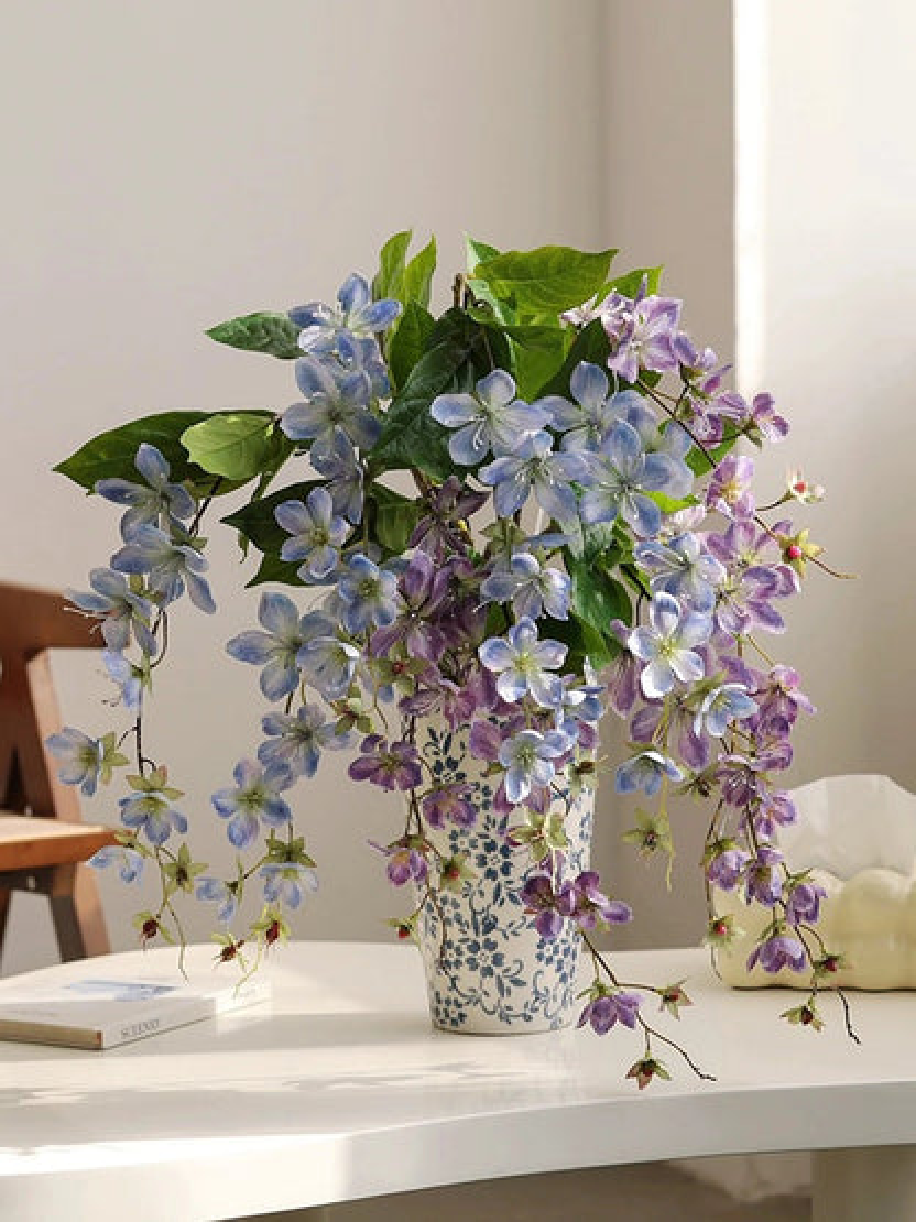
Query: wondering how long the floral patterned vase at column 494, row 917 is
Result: 0.21m.
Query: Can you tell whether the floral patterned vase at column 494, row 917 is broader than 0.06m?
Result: Yep.
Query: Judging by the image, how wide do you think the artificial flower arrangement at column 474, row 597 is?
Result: 0.49m.
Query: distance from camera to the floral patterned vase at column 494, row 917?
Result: 1.96m.
